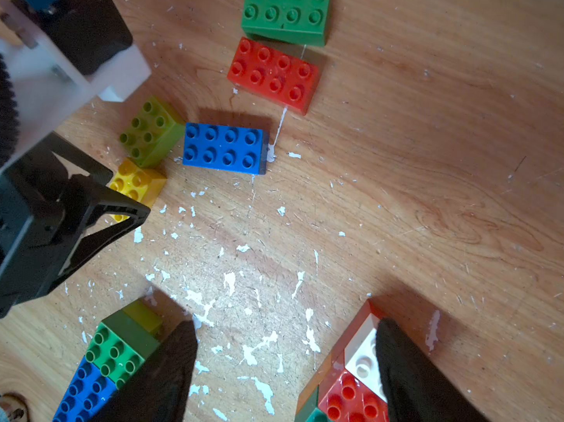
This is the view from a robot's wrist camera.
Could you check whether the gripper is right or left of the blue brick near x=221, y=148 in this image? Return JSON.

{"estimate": "right"}

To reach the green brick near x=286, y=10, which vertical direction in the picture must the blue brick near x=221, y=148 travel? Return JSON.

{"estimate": "up"}

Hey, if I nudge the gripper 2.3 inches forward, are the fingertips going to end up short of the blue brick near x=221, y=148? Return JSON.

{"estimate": true}

